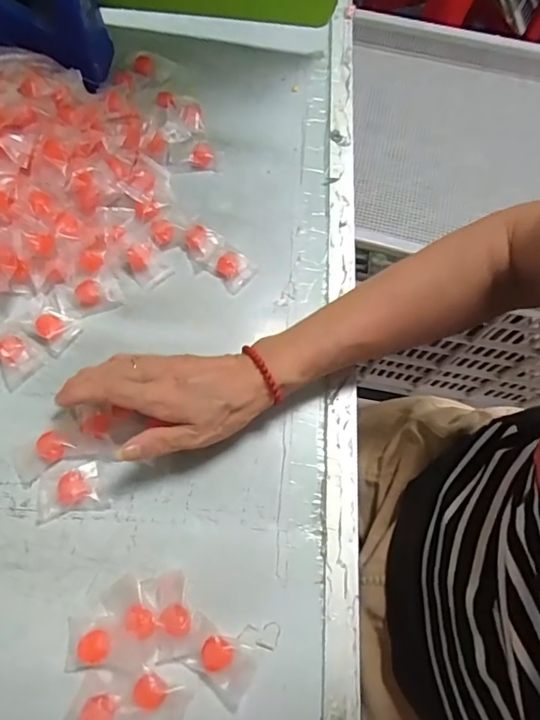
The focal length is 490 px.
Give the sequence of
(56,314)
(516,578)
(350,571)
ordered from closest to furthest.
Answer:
(516,578) → (350,571) → (56,314)

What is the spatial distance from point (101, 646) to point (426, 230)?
27.62 inches

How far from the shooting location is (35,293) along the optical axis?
0.408 meters

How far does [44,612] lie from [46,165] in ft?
1.171

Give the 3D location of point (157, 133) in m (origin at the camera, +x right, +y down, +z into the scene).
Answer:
(-0.111, -0.217, 0.460)

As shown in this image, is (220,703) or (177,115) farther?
(177,115)

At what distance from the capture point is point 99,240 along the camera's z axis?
1.358ft

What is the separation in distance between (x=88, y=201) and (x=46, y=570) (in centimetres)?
31.0

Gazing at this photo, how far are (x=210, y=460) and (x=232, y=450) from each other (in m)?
0.019

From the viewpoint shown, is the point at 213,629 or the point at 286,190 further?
the point at 286,190

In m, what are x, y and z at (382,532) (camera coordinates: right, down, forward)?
(0.102, 0.162, 0.467)

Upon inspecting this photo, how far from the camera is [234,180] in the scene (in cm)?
49.1

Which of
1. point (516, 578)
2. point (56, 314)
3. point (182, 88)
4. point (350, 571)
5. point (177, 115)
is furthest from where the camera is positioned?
point (182, 88)

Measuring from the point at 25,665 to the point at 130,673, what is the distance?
72 mm

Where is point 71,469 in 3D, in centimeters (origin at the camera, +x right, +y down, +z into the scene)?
(-15.3, 8.3, 35.5)

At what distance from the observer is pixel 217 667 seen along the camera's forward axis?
316mm

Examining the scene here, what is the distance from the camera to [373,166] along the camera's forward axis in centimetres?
83.0

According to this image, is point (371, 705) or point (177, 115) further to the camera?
point (177, 115)

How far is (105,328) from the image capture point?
406 mm

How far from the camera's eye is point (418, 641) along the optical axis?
1.301 feet

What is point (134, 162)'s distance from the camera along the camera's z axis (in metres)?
0.461

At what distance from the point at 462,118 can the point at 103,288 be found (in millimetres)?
811

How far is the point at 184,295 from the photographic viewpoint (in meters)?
0.427
